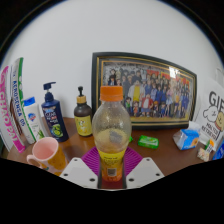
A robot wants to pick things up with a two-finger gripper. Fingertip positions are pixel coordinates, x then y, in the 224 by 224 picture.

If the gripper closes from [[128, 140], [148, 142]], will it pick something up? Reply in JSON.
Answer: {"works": false, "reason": "finger_hits_object"}

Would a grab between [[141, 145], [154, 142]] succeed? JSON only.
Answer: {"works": false, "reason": "too_narrow"}

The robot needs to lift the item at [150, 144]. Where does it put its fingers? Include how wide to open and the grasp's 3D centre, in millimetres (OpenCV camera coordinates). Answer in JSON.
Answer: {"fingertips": [[138, 149], [139, 135]], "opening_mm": 85, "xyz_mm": [109, 124, 333]}

